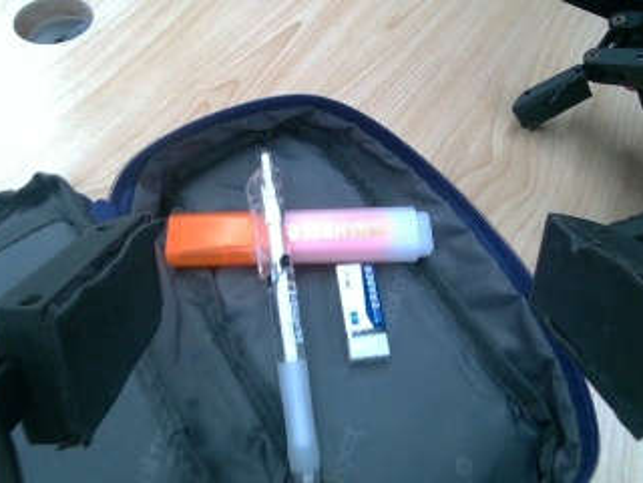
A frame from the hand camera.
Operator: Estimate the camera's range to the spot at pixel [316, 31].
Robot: 30.3cm.
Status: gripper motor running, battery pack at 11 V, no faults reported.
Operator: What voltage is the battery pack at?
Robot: The battery pack is at 11 V.
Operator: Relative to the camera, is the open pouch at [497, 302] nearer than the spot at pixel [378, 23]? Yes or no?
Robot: Yes.
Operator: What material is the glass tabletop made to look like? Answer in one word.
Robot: Wood
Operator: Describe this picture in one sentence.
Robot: An open grey-lined case with a blue edge lies on a light wooden table, holding a pen, a highlighter and an eraser, with dark gripper fingers at both sides.
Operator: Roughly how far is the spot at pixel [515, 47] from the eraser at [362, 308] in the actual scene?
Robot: 24.0cm.
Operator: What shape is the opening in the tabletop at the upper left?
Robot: The opening in the tabletop is round.
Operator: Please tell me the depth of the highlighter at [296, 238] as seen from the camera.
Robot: 19.5cm.
